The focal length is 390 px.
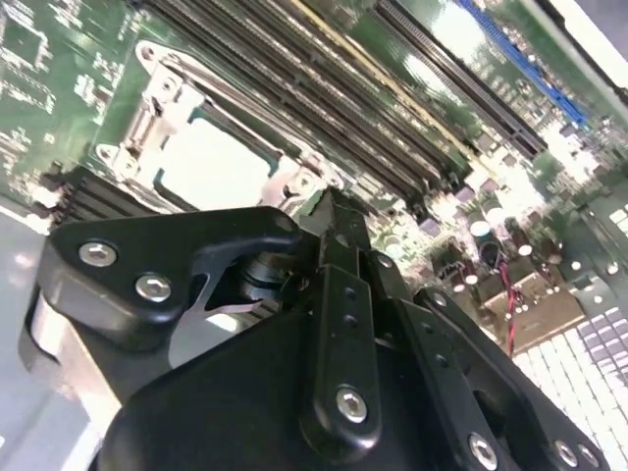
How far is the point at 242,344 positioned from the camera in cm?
7.3

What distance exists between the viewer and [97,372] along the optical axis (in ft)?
0.204

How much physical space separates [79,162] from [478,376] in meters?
0.195

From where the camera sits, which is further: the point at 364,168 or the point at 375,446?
the point at 364,168

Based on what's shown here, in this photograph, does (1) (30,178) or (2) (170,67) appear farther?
(1) (30,178)

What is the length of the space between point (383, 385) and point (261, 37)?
0.421ft

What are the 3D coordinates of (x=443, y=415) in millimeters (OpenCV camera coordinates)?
(23, 32, 67)

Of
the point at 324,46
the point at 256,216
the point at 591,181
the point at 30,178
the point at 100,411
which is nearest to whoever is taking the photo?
the point at 100,411

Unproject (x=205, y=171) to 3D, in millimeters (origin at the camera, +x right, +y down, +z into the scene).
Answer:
(-48, -28, 177)

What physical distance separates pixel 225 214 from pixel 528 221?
0.494ft

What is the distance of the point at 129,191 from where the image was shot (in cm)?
19.6

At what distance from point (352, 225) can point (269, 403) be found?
84 millimetres

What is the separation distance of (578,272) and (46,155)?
0.852 feet

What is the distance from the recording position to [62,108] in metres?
0.174

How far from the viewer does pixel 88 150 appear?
0.609 feet

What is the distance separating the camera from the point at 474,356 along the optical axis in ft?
0.323

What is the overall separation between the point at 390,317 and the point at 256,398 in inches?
1.78

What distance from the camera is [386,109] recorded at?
15.7 centimetres

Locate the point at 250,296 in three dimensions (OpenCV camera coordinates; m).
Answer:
(-0.017, 0.017, 0.107)

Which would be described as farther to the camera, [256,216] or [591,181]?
[591,181]

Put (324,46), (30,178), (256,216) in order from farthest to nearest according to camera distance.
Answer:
(30,178)
(324,46)
(256,216)

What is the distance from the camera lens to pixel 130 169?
18.2 centimetres

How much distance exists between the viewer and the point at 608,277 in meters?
0.165
